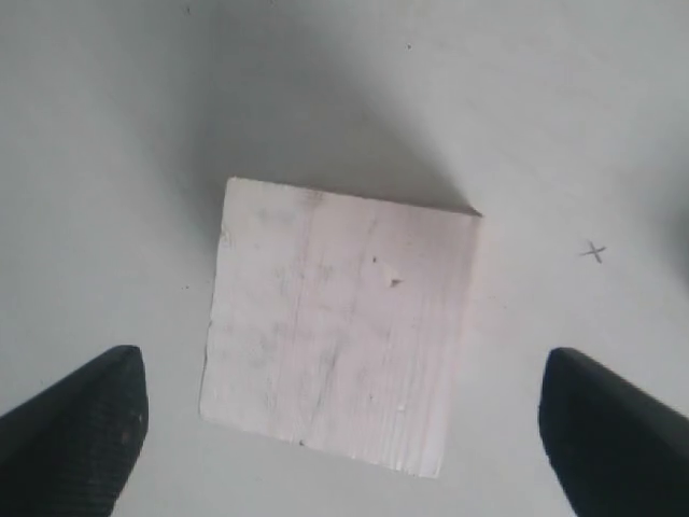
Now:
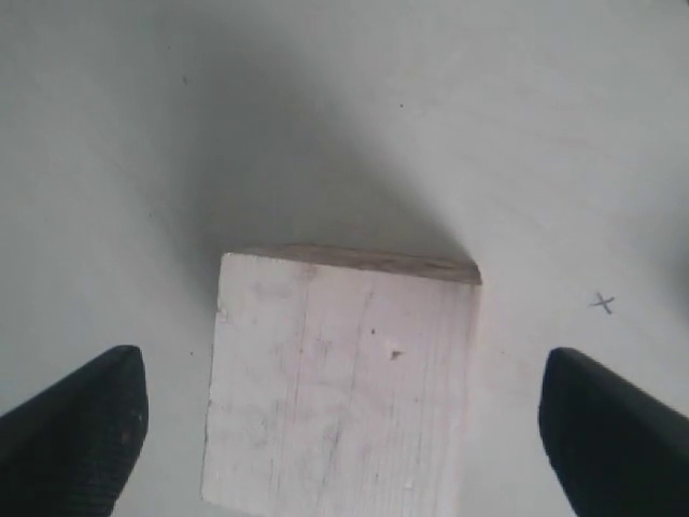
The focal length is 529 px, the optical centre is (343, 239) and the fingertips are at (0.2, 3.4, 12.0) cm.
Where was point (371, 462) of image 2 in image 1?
[367, 384]
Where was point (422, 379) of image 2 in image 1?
[421, 305]
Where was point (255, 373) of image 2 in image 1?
[257, 295]
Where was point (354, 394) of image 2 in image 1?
[353, 318]
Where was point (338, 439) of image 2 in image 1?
[335, 362]
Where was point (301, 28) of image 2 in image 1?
out of view
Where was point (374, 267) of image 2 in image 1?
[378, 198]
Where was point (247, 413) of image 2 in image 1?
[247, 333]
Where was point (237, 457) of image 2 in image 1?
[235, 376]
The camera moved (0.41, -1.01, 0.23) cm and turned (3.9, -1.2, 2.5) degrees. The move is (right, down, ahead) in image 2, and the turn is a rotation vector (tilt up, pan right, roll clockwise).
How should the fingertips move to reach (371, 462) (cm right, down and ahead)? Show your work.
In image 1: (367, 384)
Lens distortion: small
Without the rotation = (367, 384) rotated by (-3.9, 1.2, -2.5) degrees = (386, 422)
Shift in y = 422 - 462 = -40 px
Pixels from centre = 422 - 239 = 183 px
Depth = (focal length * move down - pixels from centre * move ahead) / shift = (529 * (-1.01) - 183 * 0.23) / (-40) = (-534.29 - 42.09) / (-40) = -576.38 / (-40) = 14.4 cm
Right of the camera = (x - centre x) * depth / focal length = (371 - 343) * 14.4 / 529 = 0.8 cm
Down from the camera = (y - centre y) * depth / focal length = (462 - 239) * 14.4 / 529 = 6.1 cm
From the fingertips = (right, down, depth) - fingertips = (0.8, 6.1, 14.4) - (0.2, 3.4, 12.0) = (0.6, 2.7, 2.4) cm
Between the fingers? no
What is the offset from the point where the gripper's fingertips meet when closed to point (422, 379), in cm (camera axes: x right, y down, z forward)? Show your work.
In image 1: (421, 305)
Lens distortion: small
Without the rotation = (421, 305) rotated by (-3.9, 1.2, -2.5) degrees = (437, 338)
Shift in y = 338 - 379 = -41 px
Pixels from centre = 338 - 239 = 99 px
Depth = (focal length * move down - pixels from centre * move ahead) / shift = (529 * (-1.01) - 99 * 0.23) / (-41) = (-534.29 - 22.77) / (-41) = -557.06 / (-41) = 13.6 cm
Right of the camera = (x - centre x) * depth / focal length = (422 - 343) * 13.6 / 529 = 2.0 cm
Down from the camera = (y - centre y) * depth / focal length = (379 - 239) * 13.6 / 529 = 3.6 cm
From the fingertips = (right, down, depth) - fingertips = (2.0, 3.6, 13.6) - (0.2, 3.4, 12.0) = (1.8, 0.2, 1.6) cm
Between the fingers? maybe
